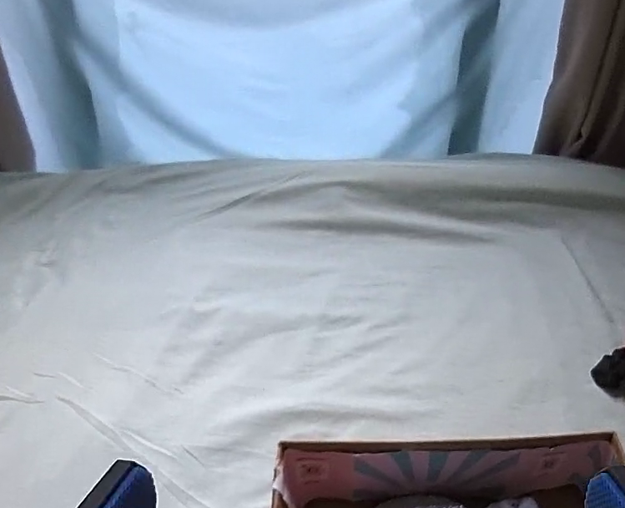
Input: What's the distance from my viewpoint to the spot at pixel (5,52)?
1) 88.6 cm
2) 60.9 cm
Output: 1
Input: Distance between the spot at pixel (387,3) and the spot at pixel (409,254) please
1) 49.7 cm
2) 89.5 cm
Output: 1
Input: Find the depth of the spot at pixel (405,337).
1) 121.9 cm
2) 61.0 cm
Output: 2
Input: What distance separates the spot at pixel (387,3) from the camera?
1) 87.4 cm
2) 52.6 cm
3) 31.6 cm
Output: 1
